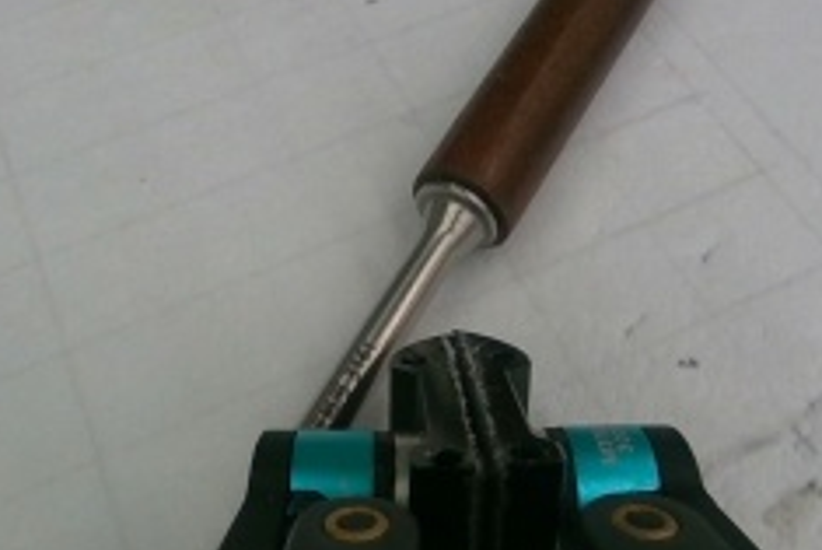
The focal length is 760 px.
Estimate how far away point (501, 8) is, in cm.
14.7
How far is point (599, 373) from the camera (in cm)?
11.4
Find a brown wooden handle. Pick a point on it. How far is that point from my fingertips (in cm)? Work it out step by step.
Where the fingertips would meet: at (434, 418), depth ≈ 11.2 cm
Brown wooden handle: at (501, 148), depth ≈ 10.8 cm
Ahead = object depth - fingertip depth = 10.8 - 11.2 = -0.4 cm
Right of the fingertips ≈ 0.9 cm
Down from the fingertips ≈ -3.9 cm
Straight-line distance = sqrt(ahead^2 + right^2 + down^2) = sqrt((-0.4)^2 + 0.9^2 + (-3.9)^2) = 4.0 cm
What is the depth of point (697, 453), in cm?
10.8
